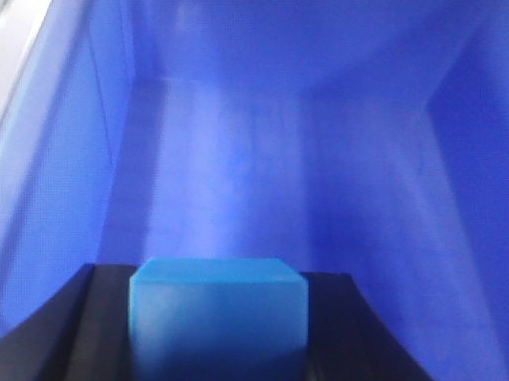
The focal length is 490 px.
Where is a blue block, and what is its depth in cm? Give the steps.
Position in the image: (216, 340)
Edge pixels: (132, 359), (307, 359)
Apparent size = 307 - 132 = 175 px
Actual size: about 3.3 cm
Distance from the camera = focal length * actual size / apparent size = 490 * 3.3 / 175 = 9.2 cm
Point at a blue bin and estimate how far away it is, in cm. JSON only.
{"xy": [36, 231], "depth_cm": 24.8}
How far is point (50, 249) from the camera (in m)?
0.272
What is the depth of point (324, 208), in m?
0.435
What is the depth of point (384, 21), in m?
0.446
